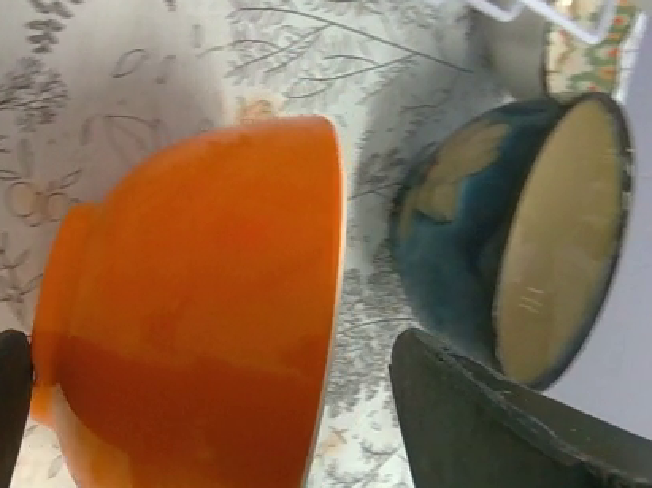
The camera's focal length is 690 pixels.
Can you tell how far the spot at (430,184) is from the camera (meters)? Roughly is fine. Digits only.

0.27

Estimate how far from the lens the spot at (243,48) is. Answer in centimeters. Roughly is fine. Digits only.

22

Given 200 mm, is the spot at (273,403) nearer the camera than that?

yes

